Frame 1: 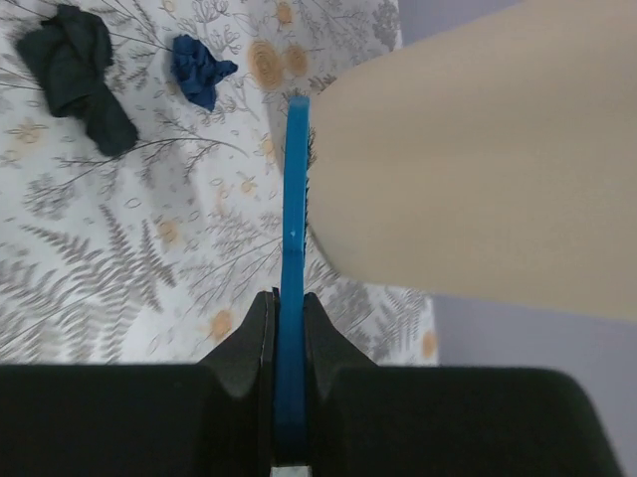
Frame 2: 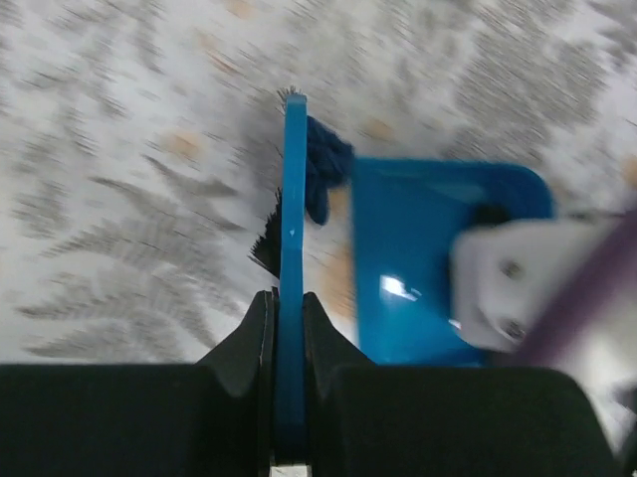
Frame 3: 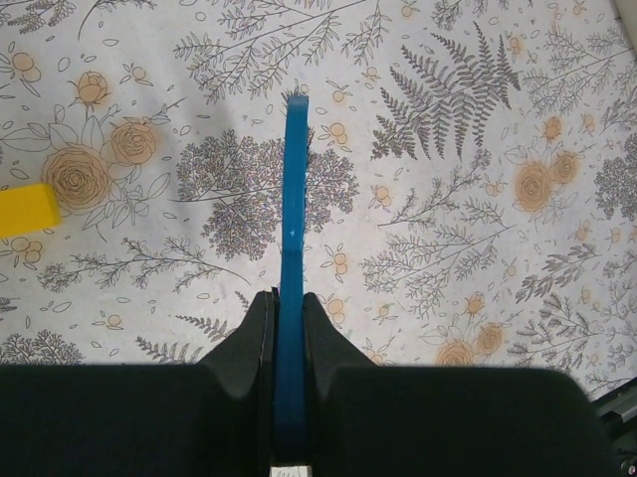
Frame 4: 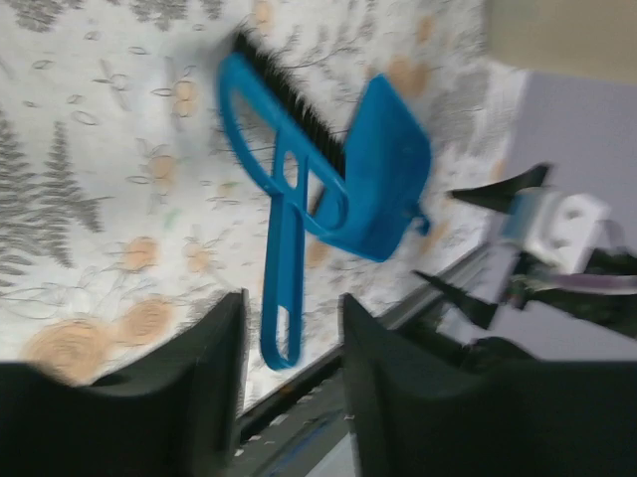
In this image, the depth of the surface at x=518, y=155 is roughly 719 mm.
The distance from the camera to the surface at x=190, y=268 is 234 mm.
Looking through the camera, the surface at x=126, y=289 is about 205 mm away.
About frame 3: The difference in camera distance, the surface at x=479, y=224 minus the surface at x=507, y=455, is 342 mm.
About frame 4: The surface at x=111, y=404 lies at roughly 45 mm from the camera.
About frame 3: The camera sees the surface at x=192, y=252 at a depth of 286 mm.
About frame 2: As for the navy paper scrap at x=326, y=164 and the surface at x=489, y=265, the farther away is the navy paper scrap at x=326, y=164.
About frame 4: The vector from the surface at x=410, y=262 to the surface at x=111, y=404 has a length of 463 mm.
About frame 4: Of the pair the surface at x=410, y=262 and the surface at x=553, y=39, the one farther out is the surface at x=410, y=262.
